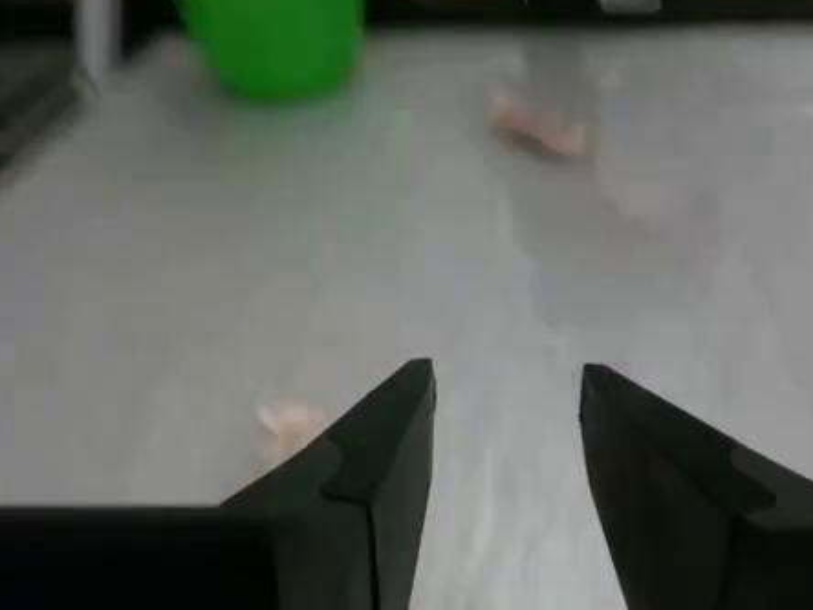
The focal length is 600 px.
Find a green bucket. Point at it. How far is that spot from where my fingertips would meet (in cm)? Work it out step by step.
Where the fingertips would meet: at (511, 385), depth ≈ 10.9 cm
Green bucket: at (268, 2), depth ≈ 36.6 cm
Forward = object depth - fingertip depth = 36.6 - 10.9 = 25.7 cm
Right of the fingertips ≈ -12.5 cm
Down from the fingertips ≈ -19.1 cm
Total distance = sqrt(forward^2 + right^2 + down^2) = sqrt(25.7^2 + (-12.5)^2 + (-19.1)^2) = 34.4 cm
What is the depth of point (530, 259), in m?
0.30
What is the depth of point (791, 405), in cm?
22.9
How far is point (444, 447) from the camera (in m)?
0.23
